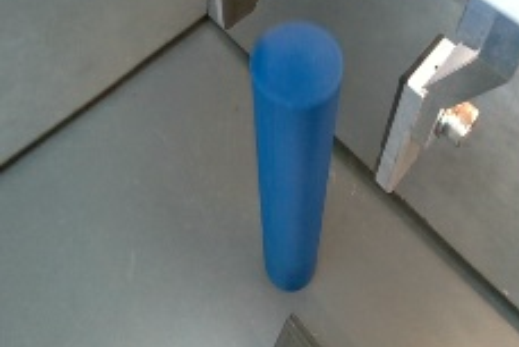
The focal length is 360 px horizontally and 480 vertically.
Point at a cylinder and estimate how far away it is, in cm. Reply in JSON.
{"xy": [298, 66], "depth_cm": 15.2}
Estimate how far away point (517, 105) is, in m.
0.249
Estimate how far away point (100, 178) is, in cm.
30.7
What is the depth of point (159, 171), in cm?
31.0
